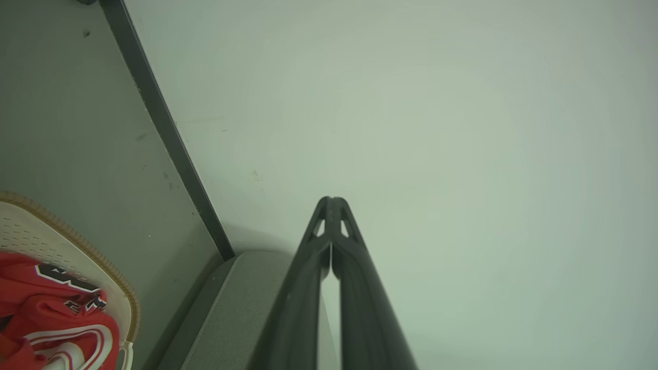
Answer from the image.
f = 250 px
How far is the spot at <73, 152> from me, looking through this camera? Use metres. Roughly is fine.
Somewhere near 0.41 metres.
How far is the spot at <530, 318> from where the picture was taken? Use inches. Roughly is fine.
The depth is 33 inches.
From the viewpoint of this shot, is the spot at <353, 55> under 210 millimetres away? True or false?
false
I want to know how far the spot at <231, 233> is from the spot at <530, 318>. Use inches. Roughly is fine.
approx 42 inches
